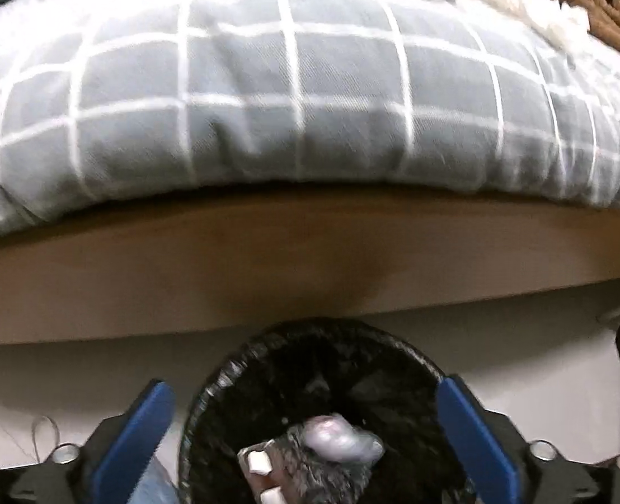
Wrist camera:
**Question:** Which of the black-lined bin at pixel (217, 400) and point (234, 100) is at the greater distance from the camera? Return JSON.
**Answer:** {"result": "black-lined bin at pixel (217, 400)"}

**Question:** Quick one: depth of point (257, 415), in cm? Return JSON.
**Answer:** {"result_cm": 35.1}

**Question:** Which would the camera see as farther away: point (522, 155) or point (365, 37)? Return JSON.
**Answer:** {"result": "point (522, 155)"}

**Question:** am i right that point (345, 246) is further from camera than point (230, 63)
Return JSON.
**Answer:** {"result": true}

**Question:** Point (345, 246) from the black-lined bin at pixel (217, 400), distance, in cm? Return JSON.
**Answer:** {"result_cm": 18.0}

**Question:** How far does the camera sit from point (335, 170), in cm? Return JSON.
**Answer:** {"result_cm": 15.4}

